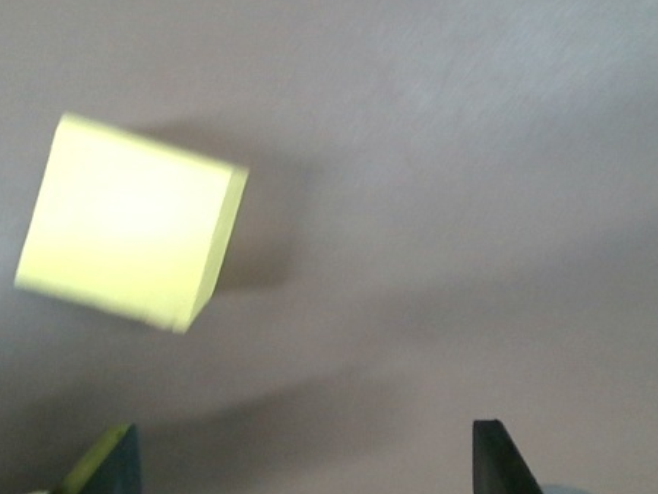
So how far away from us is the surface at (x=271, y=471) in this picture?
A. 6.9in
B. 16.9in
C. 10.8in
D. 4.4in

C

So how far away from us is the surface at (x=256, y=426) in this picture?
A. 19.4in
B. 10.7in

B

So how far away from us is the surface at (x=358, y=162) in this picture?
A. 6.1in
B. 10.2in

B

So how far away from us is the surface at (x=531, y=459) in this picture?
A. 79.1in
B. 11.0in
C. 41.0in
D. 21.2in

B

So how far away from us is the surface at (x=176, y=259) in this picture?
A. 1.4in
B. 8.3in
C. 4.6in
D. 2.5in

B

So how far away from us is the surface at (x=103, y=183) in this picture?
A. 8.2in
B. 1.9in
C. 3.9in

A

